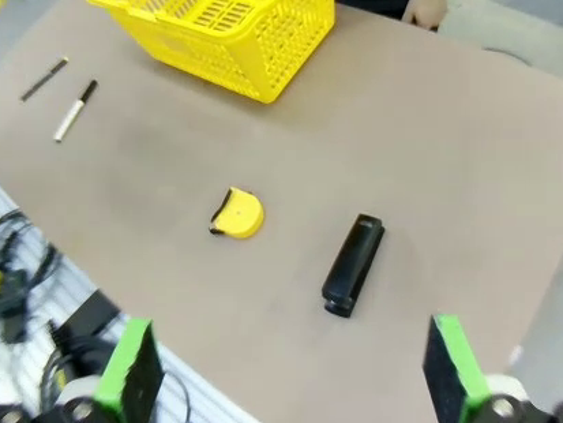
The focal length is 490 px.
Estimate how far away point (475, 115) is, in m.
0.637
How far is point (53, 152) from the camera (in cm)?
82.0
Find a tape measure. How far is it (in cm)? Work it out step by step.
Location: (240, 214)
Edge pixels: (229, 236), (250, 194)
Apparent size = √((250 − 229)² + (236 − 194)²) = 47 px
True size ≈ 6.1 cm
Distance = focal length × true size ÷ apparent size = 490 × 6.1 ÷ 47 = 63.6 cm
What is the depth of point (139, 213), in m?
0.700
